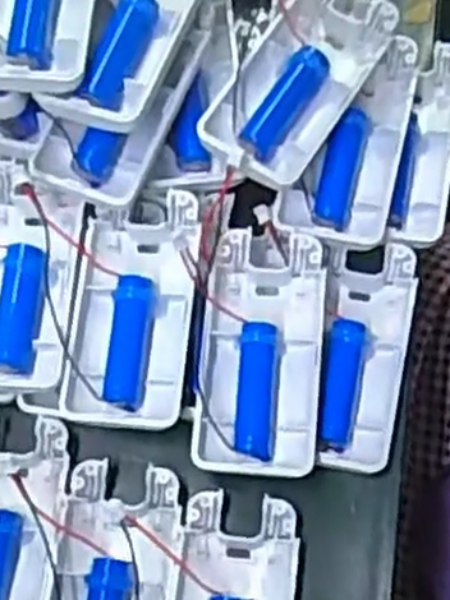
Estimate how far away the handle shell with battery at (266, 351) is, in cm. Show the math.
Opposite edges: (272, 226), (253, 476)
Actual size: about 9.7 cm
Size in pixels = sqrt((272 - 253)^2 + (476 - 226)^2) = 251 px
Focal length: about 950 px
Depth = focal length * actual size / size in pixels = 950 * 9.7 / 251 = 36.7 cm
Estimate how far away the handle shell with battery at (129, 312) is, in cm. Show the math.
Opposite edges: (171, 191), (142, 429)
Actual size: about 9.4 cm
Size in pixels = sqrt((171 - 142)^2 + (429 - 191)^2) = 240 px
Depth = focal length * actual size / size in pixels = 950 * 9.4 / 240 = 37.2 cm
